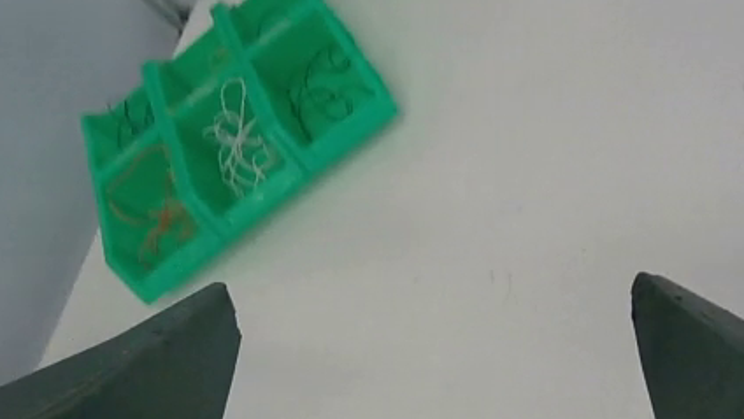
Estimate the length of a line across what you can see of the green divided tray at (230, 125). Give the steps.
Actual size ≈ 36.7 cm
Edge pixels: (101, 221), (346, 30)
Size in pixels = √((346 - 101)² + (221 - 30)²) = 311 px
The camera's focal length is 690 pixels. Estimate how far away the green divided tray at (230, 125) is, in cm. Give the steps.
Depth = focal length · actual size / size in pixels = 690 · 36.7 / 311 = 81.4 cm
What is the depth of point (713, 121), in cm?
59.4
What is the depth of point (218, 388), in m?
0.14
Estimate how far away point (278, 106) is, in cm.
77.3
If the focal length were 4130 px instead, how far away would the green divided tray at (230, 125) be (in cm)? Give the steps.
Depth = focal length · actual size / size in pixels = 4130 · 36.7 / 311 = 487.4 cm
